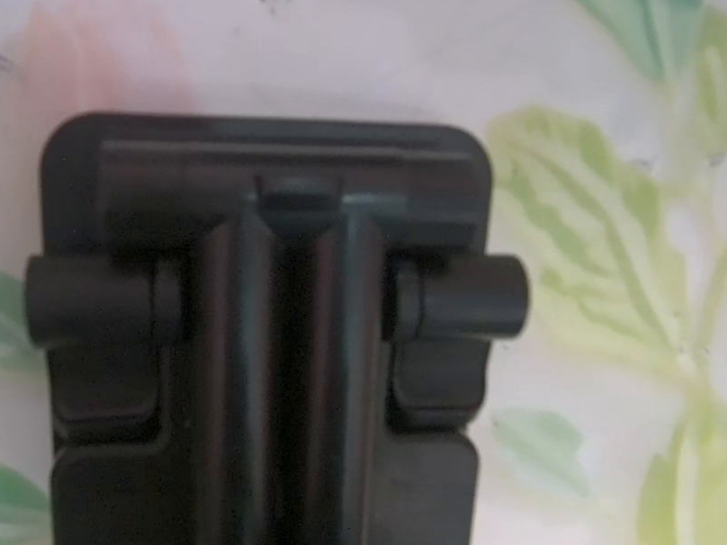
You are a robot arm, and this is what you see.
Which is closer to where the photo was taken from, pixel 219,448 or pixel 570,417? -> pixel 219,448
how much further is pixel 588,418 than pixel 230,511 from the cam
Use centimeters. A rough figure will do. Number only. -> 5
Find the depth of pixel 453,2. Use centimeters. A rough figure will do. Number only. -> 10
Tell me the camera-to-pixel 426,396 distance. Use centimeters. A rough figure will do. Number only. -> 10
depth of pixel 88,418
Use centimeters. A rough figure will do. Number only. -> 8
